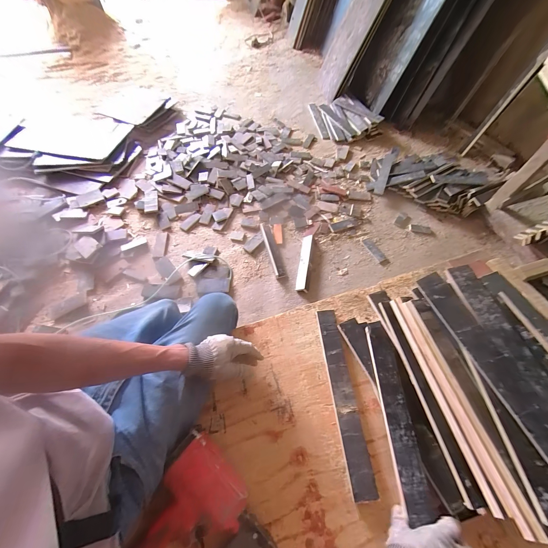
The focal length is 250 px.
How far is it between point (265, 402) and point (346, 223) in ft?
4.667

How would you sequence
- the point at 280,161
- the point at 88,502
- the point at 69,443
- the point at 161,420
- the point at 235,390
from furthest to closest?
the point at 280,161, the point at 235,390, the point at 161,420, the point at 69,443, the point at 88,502

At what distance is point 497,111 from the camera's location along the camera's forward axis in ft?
6.188

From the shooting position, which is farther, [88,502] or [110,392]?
[110,392]

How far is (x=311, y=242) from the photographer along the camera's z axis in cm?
163.4

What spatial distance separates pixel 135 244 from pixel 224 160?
0.958 meters

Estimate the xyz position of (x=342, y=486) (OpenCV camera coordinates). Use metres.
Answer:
(0.132, 0.408, 0.487)

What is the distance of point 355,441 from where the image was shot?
510 mm

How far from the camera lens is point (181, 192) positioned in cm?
187.9

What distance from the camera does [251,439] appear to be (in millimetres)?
530

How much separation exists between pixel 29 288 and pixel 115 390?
160.2cm

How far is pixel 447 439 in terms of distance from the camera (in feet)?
1.523

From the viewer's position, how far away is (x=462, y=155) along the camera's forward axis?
6.923 ft

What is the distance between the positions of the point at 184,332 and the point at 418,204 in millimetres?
1842

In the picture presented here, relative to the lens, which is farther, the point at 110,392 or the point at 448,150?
the point at 448,150

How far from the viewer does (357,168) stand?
2.035m

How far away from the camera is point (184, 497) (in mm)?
429

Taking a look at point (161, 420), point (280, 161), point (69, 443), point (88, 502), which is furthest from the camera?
point (280, 161)

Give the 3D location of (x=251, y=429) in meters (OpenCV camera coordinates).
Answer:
(-0.047, 0.331, 0.539)

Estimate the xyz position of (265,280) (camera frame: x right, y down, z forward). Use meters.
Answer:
(-0.049, 0.036, 1.504)

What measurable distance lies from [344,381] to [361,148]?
2.145 metres

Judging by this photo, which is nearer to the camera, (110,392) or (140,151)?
(110,392)

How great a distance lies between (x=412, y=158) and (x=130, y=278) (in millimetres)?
2159
